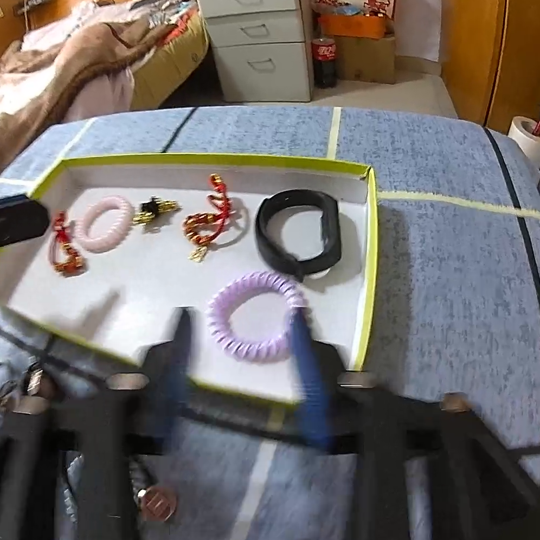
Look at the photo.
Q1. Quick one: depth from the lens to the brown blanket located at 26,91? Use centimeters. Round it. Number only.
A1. 90

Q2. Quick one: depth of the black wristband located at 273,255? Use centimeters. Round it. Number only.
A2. 19

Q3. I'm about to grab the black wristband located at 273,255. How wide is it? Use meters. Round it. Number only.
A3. 0.05

